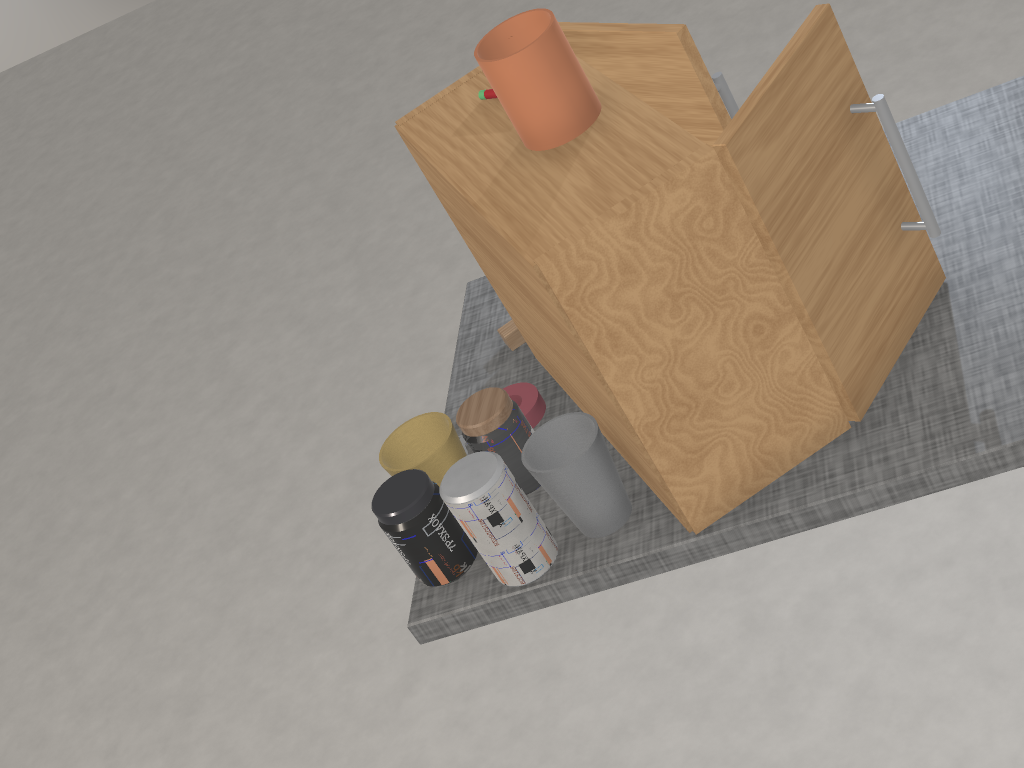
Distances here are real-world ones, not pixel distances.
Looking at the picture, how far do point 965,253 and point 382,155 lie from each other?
9.826 feet

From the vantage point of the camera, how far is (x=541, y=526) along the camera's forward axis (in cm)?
162.5

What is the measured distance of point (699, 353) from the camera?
149.5cm

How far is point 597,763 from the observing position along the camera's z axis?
2586mm

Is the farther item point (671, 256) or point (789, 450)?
point (789, 450)

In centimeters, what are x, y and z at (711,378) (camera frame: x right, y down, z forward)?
(17.3, -0.5, 151.0)

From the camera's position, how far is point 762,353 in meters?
1.517

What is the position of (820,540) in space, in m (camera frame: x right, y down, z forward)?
(0.480, 0.244, 2.717)

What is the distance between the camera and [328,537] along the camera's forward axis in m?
3.356

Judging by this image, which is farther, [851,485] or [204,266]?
[204,266]

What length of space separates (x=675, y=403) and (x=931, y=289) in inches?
12.53

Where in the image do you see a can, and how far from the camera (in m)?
(498, 518), 1.584 m

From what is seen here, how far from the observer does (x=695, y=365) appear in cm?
149.8

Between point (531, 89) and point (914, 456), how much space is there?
0.461 meters

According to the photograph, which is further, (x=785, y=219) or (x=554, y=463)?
(x=554, y=463)

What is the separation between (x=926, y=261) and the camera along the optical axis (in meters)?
1.651

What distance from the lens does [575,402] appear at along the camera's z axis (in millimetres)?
1813

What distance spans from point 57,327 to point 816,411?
3485 mm

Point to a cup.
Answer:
(581, 479)
